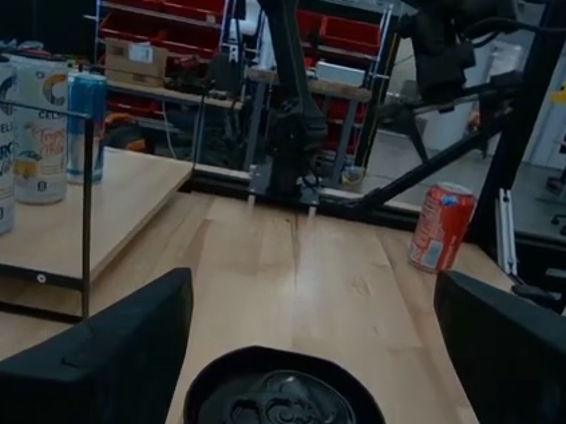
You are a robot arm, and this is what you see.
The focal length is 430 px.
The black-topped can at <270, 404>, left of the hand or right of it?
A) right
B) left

B) left

